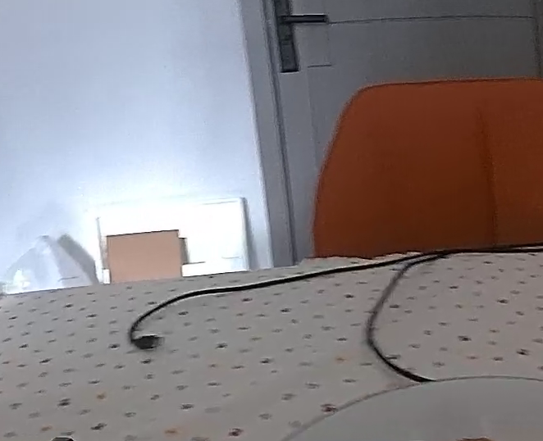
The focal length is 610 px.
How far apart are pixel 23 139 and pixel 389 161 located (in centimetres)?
143.5

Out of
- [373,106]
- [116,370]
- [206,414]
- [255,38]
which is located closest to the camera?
[206,414]

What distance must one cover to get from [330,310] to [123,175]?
147.2 cm

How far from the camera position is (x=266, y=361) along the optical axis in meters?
0.421

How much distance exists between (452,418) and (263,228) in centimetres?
158.9

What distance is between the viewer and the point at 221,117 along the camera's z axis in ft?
5.912

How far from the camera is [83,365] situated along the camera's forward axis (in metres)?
0.440

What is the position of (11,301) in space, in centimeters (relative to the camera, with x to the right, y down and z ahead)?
(-27.6, 8.1, 60.8)

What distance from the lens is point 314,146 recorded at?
1.789 m

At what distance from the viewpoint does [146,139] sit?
71.91 inches

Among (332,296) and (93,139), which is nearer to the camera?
(332,296)

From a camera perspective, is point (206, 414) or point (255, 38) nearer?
point (206, 414)

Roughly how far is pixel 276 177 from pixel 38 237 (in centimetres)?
80.5

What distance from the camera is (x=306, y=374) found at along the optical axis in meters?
0.394

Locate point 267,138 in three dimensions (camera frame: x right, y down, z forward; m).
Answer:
(-0.010, -0.242, 1.790)

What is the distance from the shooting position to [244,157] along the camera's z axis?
1.827m

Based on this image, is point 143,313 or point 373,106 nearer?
point 143,313

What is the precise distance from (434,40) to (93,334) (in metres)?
1.487

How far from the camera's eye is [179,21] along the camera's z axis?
1.732 metres

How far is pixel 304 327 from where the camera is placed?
468 millimetres

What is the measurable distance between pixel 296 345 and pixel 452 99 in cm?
50.8

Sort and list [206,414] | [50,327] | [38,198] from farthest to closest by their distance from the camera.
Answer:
1. [38,198]
2. [50,327]
3. [206,414]

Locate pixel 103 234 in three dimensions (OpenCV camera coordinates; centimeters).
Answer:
(-52.7, 3.6, 188.6)
